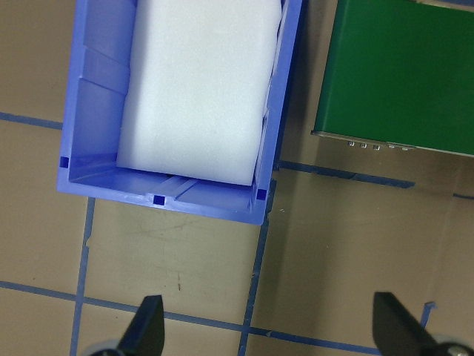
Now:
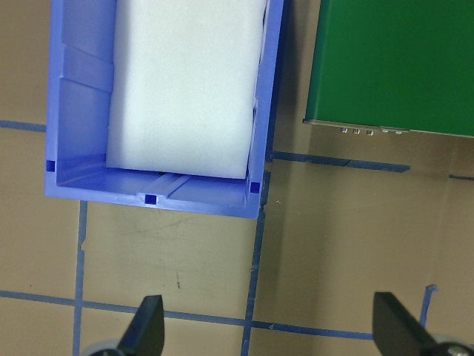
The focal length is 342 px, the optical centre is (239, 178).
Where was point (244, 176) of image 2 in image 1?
[250, 183]
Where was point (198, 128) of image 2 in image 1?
[208, 134]
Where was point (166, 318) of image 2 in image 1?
[165, 319]
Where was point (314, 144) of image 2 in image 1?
[321, 156]
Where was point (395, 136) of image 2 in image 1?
[401, 152]
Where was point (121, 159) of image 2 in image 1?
[131, 159]
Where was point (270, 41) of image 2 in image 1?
[284, 53]
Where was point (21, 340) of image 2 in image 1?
[20, 332]
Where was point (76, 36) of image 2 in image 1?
[97, 39]
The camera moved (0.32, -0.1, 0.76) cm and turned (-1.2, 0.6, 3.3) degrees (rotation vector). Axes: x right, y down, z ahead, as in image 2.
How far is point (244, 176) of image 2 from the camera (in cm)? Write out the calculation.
Match in image 1: (250, 183)
Lens distortion: small
Without the rotation = (250, 183) rotated by (1.2, -0.6, -3.3) degrees = (246, 175)
Parallax in x = 246 - 244 = 2 px, too small to triangulate
Depth by eye ≈ 40.8 cm
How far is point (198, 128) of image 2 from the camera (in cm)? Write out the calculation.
Match in image 1: (208, 134)
Lens distortion: small
Without the rotation = (208, 134) rotated by (1.2, -0.6, -3.3) degrees = (202, 129)
Parallax in x = 202 - 198 = 4 px, too small to triangulate
Depth by eye ≈ 40.3 cm
